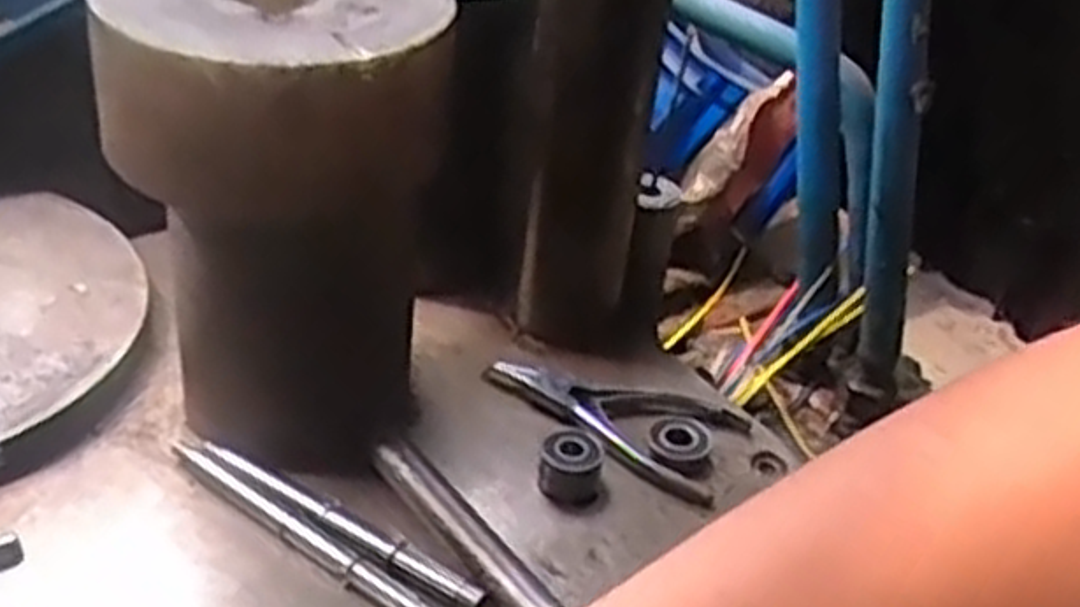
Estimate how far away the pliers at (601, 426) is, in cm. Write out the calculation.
Edges: (484, 378), (712, 495)
Real size parallel to the image plane ≈ 13.4 cm
Size in the image = √((712 − 484)² + (495 − 378)²) = 256 px
Focal length ≈ 1260 px
Depth = focal length × real size / size in the image = 1260 × 13.4 / 256 = 66.0 cm
